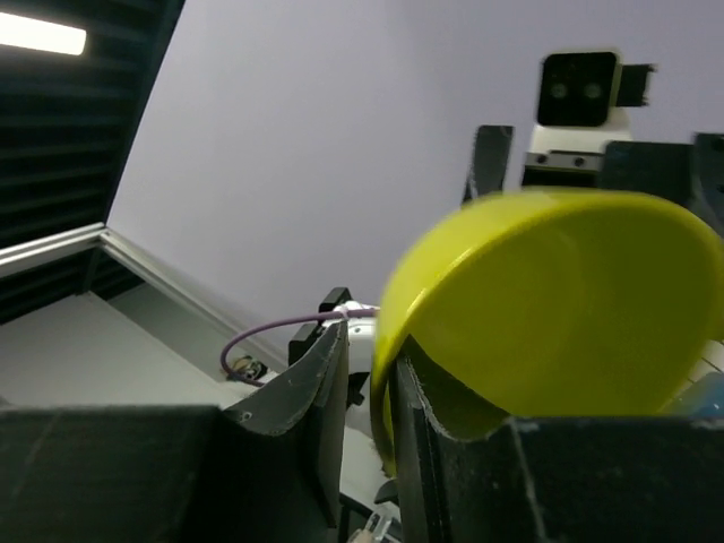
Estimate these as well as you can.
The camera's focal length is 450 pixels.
How far back from the spot at (678, 256) is the spot at (120, 315) along the optical axis in m?
Answer: 2.92 m.
Estimate the camera's range to the spot at (578, 110). Use m.
Answer: 0.26 m.
From the viewpoint of this shot, is the spot at (140, 44) under 4.8 m away? Write 1 for yes and 0 for no.
Answer: 1
From the camera, how far is the spot at (601, 95) in m?
Answer: 0.25 m.
Please compute the straight-line distance between the spot at (140, 44) and the spot at (130, 113). Use m.
Answer: 0.43 m.
What distance separates the spot at (130, 113) from the camera in m?
Answer: 2.81 m.
Could you estimate how far the spot at (119, 334) is from the camera in m?
Answer: 2.93 m.
How far is the spot at (120, 315) located from the spot at (578, 110) in m?
Answer: 3.37 m.
